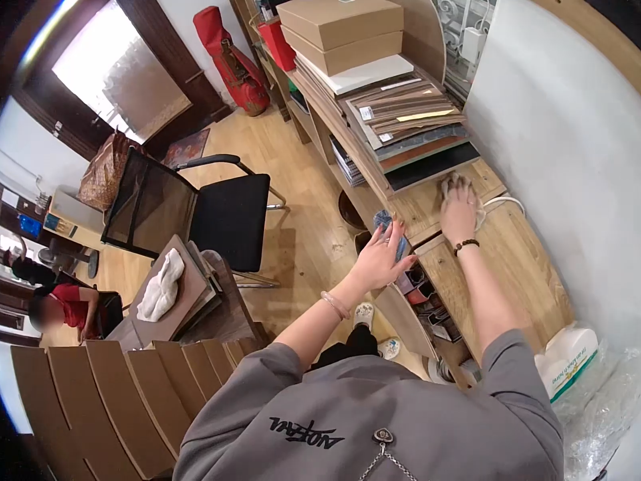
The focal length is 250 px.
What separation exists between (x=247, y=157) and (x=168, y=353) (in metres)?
1.83

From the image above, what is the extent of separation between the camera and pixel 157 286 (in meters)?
0.61

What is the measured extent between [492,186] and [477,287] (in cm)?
28.9

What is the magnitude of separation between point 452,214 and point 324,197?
120.0 cm

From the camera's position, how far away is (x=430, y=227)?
1.607ft

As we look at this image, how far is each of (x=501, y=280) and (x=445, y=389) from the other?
316mm

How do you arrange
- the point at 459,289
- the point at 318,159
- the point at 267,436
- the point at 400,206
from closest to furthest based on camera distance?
the point at 267,436 → the point at 459,289 → the point at 400,206 → the point at 318,159

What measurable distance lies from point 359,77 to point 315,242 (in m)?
1.16

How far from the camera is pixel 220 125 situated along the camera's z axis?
2134 millimetres

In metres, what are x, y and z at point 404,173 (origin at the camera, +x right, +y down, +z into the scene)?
(0.166, -0.136, 0.463)

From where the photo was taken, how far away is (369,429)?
186 millimetres

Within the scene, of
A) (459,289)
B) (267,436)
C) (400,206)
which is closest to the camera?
(267,436)

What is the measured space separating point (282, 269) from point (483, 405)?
4.720 feet

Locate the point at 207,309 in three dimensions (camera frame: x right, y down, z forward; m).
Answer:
(-0.343, 0.199, 0.663)

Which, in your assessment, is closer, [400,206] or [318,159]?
[400,206]

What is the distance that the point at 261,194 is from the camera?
3.619 ft

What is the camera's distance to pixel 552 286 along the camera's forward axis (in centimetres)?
38.2

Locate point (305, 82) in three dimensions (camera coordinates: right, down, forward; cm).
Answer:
(-6.3, -50.9, 67.5)

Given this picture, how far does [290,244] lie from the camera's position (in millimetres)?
1569

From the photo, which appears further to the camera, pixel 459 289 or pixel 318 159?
pixel 318 159

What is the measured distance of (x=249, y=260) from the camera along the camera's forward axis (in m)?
1.01

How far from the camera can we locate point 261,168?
6.084 feet
